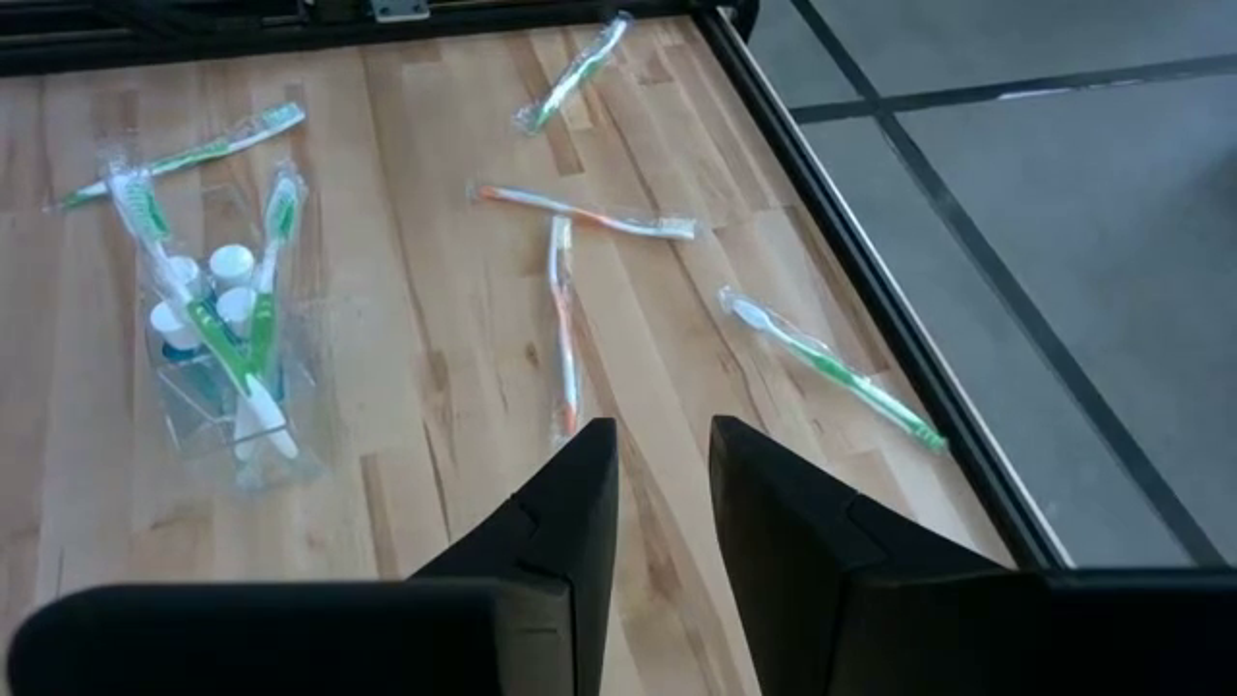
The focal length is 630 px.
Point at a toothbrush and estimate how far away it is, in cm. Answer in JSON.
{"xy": [814, 354], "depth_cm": 47.5}
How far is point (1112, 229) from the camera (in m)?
1.856
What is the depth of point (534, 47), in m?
0.629
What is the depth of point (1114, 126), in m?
2.096
